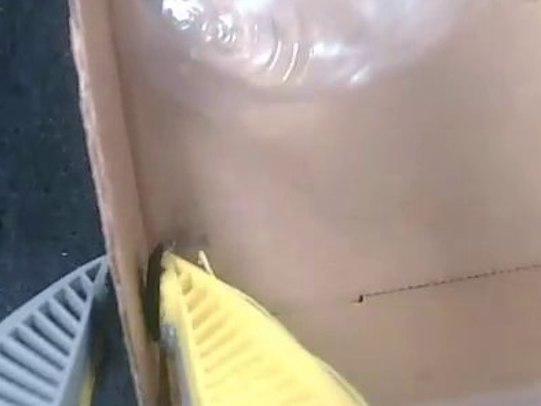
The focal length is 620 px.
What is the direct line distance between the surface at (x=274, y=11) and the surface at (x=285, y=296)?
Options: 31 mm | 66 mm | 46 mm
66 mm
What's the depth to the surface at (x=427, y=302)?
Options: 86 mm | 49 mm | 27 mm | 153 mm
153 mm
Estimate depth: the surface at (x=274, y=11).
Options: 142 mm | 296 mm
142 mm
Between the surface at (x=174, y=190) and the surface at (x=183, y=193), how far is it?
2 mm
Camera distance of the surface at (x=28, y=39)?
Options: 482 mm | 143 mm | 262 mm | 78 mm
143 mm
